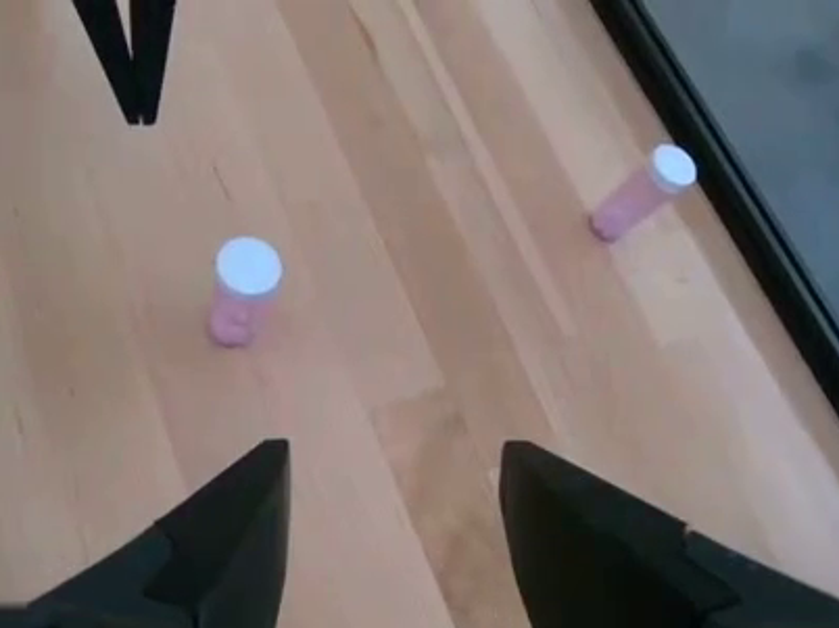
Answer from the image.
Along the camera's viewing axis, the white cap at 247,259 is 0.275 m out.
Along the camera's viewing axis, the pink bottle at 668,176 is 0.356 m out.
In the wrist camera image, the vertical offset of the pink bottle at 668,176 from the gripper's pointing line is 0.027 m up.
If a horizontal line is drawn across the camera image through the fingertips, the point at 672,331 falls above it.
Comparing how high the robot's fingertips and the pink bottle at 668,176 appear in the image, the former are lower.
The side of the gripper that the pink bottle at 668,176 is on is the right.
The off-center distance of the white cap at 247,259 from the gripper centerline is 0.041 m left.
